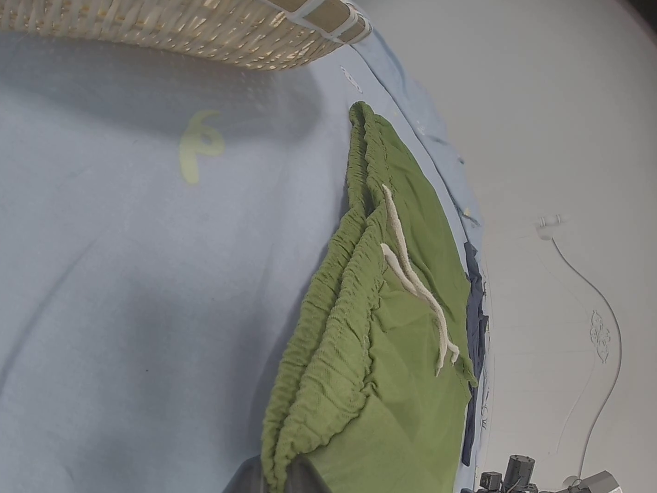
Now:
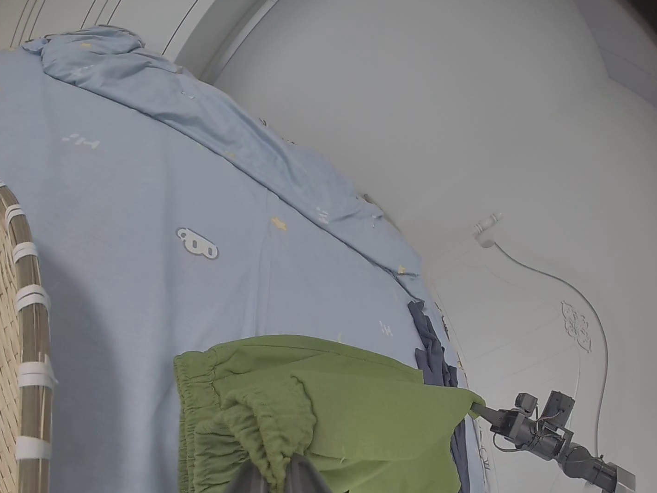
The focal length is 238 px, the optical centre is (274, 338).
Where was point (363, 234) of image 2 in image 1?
[446, 162]
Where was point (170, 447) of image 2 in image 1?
[343, 139]
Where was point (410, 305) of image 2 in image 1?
[466, 245]
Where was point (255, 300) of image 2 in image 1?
hidden
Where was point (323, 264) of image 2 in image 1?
[417, 155]
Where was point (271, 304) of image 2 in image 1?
hidden
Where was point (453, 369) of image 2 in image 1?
[486, 318]
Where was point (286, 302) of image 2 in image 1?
hidden
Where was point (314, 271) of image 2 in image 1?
[412, 152]
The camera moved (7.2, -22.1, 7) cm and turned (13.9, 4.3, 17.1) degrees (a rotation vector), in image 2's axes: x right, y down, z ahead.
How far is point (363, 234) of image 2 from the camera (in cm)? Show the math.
Match in image 1: (446, 162)
Lens distortion: too large to triangulate
Estimated depth ≈ 59.4 cm
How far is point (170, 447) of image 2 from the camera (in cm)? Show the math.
Match in image 1: (343, 139)
Lens distortion: too large to triangulate
Estimated depth ≈ 14.9 cm
